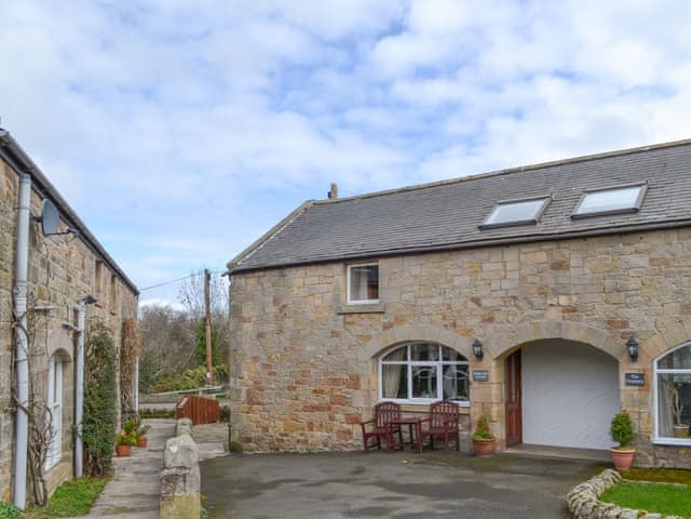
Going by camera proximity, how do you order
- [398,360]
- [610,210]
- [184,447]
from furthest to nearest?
[398,360], [610,210], [184,447]

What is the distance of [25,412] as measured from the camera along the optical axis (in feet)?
23.8

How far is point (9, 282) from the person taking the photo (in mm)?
7059

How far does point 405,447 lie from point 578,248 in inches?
195

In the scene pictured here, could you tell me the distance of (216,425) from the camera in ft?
72.1

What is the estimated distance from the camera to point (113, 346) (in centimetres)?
1233

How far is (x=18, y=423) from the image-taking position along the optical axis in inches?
284

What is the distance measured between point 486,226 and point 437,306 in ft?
5.52

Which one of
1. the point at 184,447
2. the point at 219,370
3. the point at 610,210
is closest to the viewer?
the point at 184,447

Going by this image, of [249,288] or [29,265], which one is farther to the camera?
[249,288]

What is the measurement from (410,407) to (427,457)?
4.79 ft

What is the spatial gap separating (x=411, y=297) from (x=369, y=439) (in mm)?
2856

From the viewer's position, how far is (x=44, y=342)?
8.35 meters

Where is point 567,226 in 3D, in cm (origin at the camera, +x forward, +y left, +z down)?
(1190, -364, -54)

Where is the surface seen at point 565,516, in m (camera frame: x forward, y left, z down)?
(8.09, -2.45, 2.86)

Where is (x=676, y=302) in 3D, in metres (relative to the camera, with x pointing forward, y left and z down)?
(10.68, -4.88, 0.63)

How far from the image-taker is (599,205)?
12102 millimetres

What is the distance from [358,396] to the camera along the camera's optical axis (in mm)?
14086

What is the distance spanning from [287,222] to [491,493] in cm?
971

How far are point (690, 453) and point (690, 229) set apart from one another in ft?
10.6

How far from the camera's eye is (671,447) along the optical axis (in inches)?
418

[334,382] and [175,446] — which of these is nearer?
[175,446]
